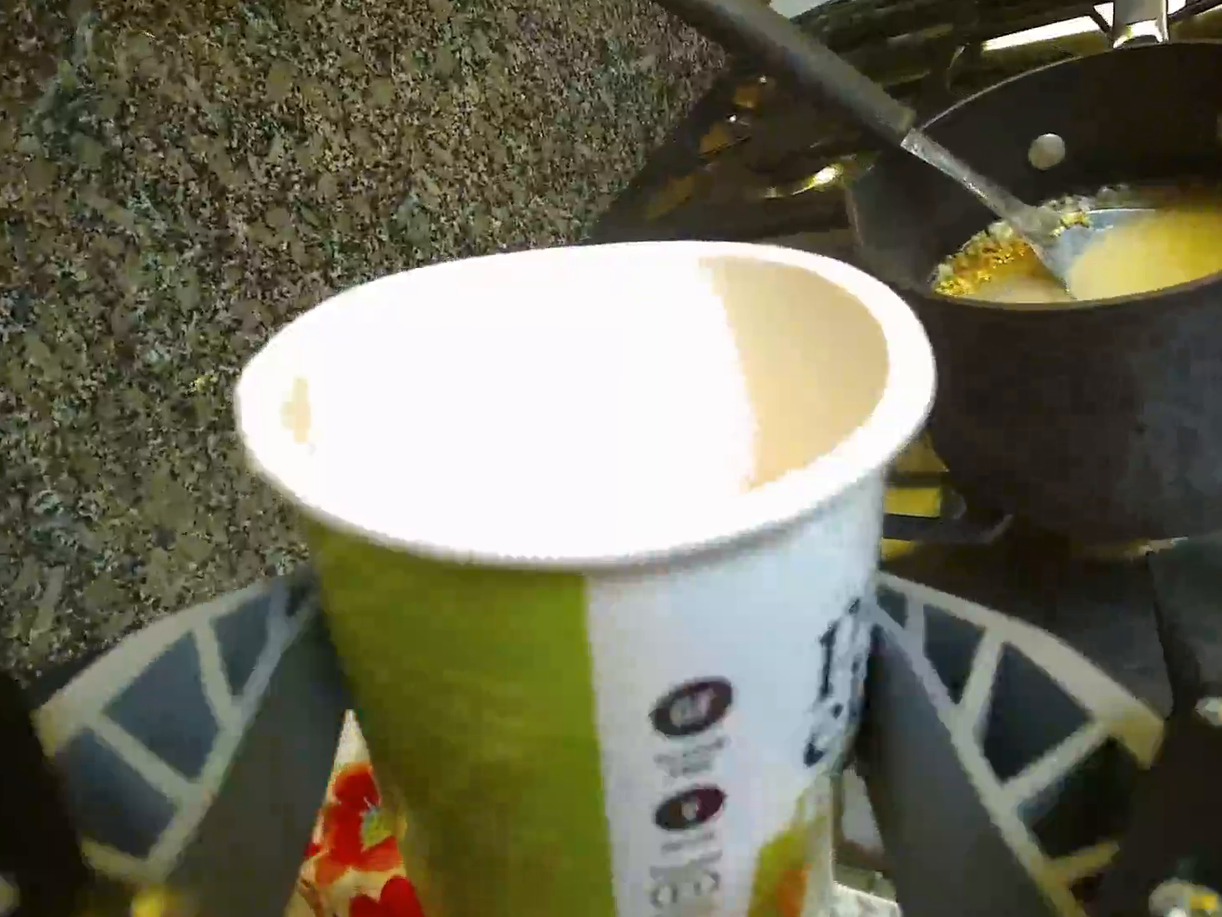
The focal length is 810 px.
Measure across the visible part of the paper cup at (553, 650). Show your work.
Physical size ~ 5.8 cm
Edges: (361, 724), (879, 526)
Apparent size = sqrt((879 - 361)**2 + (724 - 526)**2) = 555 px
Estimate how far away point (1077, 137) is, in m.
0.29
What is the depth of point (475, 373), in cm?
12.1
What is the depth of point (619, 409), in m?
0.13
